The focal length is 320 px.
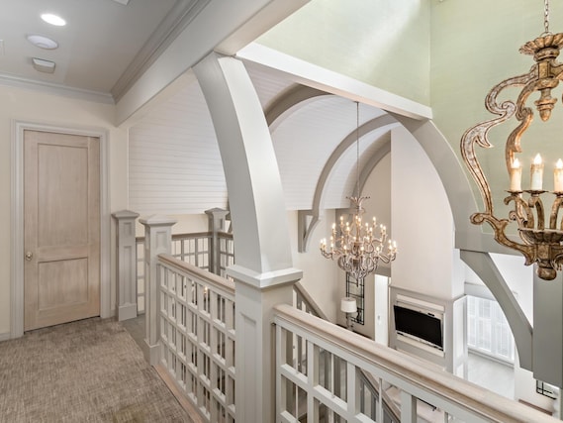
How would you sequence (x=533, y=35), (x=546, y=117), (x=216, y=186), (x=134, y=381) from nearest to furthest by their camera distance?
1. (x=546, y=117)
2. (x=134, y=381)
3. (x=533, y=35)
4. (x=216, y=186)

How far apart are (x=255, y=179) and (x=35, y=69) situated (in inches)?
106

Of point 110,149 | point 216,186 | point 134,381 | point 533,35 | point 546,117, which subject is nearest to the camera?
point 546,117

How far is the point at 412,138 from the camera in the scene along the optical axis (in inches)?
210

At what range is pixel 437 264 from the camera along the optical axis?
5237 millimetres

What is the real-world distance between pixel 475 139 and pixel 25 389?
12.1 ft

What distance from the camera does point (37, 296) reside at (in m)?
3.22

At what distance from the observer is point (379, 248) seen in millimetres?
4324

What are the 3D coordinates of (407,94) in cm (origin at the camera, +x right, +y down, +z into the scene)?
(128, -119, 327)

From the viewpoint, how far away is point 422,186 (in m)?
5.23

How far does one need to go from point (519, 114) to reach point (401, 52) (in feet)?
5.08

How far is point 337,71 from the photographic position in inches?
98.4

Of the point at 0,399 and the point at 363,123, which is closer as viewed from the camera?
the point at 0,399

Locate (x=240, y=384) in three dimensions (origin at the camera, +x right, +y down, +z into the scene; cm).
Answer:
(-21, 91, 167)

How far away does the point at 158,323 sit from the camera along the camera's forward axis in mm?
2729

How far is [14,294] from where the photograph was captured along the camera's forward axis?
3.07 meters

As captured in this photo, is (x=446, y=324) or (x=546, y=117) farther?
(x=446, y=324)

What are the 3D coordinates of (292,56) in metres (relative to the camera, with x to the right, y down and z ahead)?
(0.07, -1.05, 2.17)

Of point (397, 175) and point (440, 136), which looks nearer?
point (440, 136)

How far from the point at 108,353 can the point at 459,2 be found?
16.1 ft

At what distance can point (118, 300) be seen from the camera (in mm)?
3572

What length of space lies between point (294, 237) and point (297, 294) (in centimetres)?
447

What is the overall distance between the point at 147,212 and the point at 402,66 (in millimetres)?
3350
